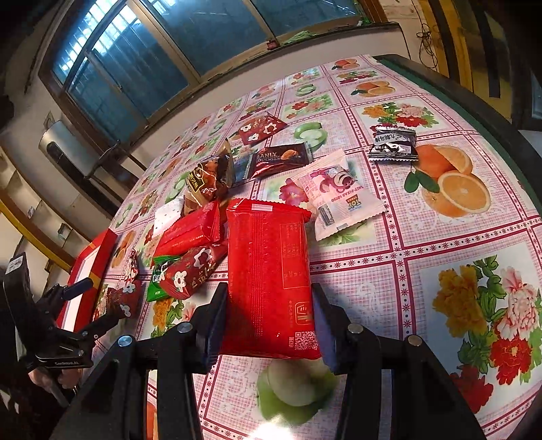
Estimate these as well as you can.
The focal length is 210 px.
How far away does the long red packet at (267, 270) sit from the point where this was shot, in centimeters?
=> roughly 11.6 centimeters
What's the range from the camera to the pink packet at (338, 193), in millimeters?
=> roughly 138 millimeters
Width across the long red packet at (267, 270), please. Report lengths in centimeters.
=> roughly 4.6 centimeters
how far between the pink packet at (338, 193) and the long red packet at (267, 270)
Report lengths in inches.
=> roughly 2.9 inches
